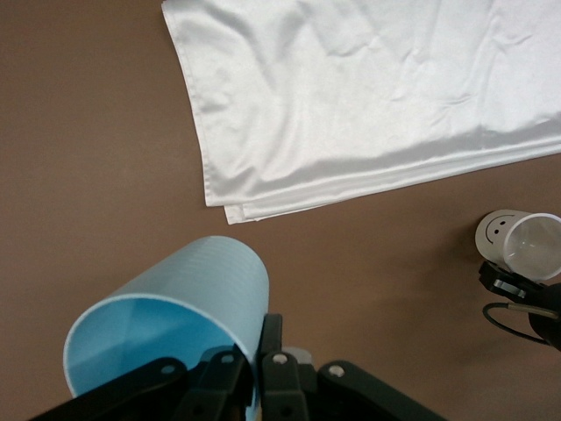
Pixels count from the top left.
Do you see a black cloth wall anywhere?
no
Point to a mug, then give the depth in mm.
<504, 232>, 472 millimetres
